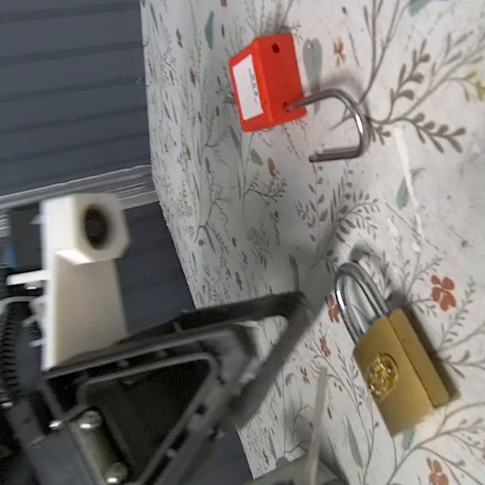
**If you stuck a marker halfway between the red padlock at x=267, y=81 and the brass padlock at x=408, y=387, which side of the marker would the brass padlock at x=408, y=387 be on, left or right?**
right

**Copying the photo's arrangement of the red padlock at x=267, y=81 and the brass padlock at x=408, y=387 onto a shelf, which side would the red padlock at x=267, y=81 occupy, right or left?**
left

